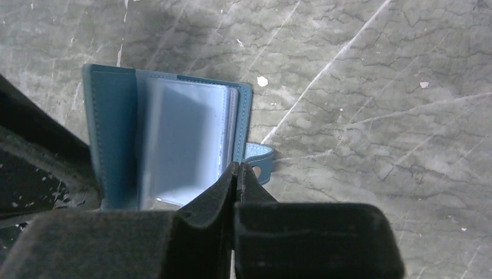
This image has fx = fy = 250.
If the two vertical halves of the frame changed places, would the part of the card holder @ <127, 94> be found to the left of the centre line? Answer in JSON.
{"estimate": "no"}
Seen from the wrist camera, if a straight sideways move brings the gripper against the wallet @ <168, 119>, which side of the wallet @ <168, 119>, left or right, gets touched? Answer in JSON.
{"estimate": "right"}
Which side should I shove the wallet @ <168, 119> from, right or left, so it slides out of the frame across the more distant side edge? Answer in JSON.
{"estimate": "left"}
